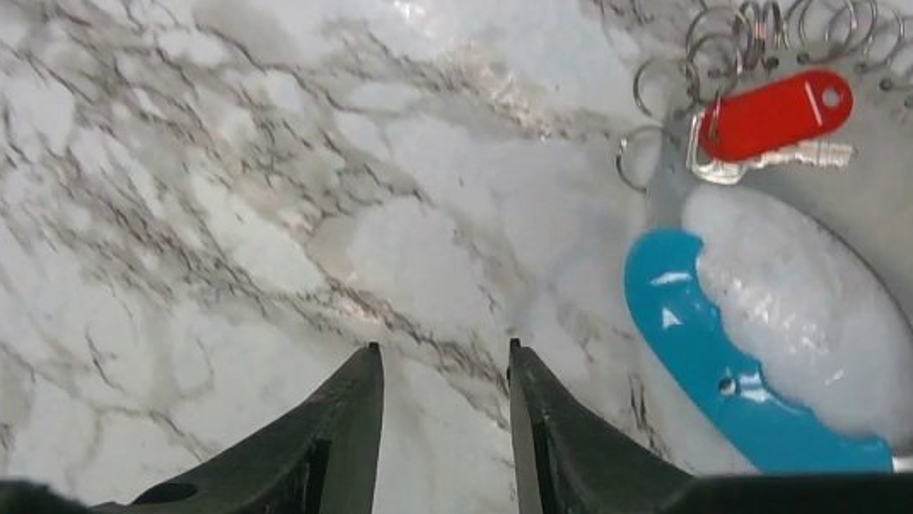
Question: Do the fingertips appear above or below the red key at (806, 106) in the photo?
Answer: below

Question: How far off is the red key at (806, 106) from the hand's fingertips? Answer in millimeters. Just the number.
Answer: 155

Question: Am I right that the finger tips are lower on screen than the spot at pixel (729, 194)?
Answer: yes

